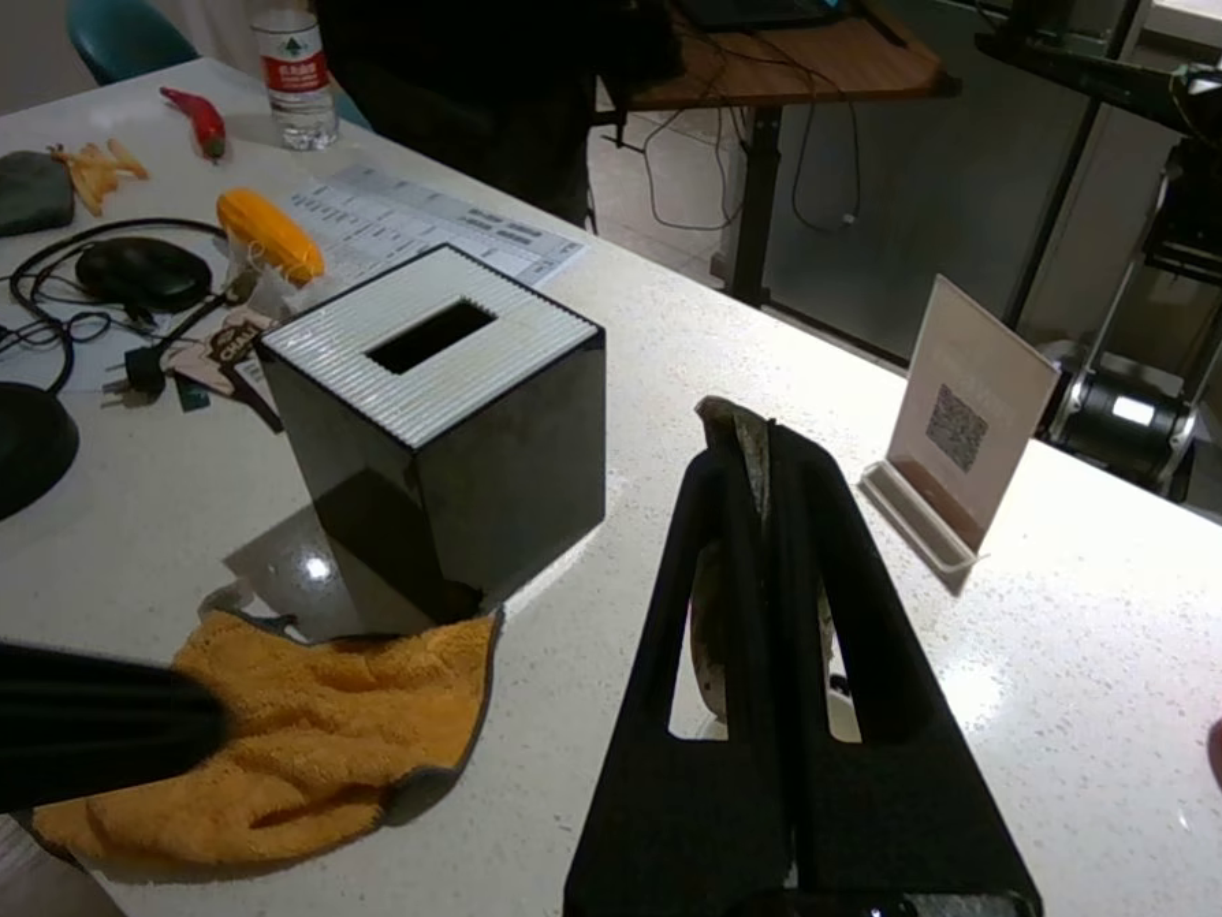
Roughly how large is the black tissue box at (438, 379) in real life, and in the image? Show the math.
Real size ≈ 20.0 cm
Edge pixels: (386, 272), (533, 573)
Size in pixels = √((533 - 386)² + (573 - 272)²) = 335 px
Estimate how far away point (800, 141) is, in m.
1.681
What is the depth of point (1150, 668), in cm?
52.4
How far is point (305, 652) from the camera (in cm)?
50.5
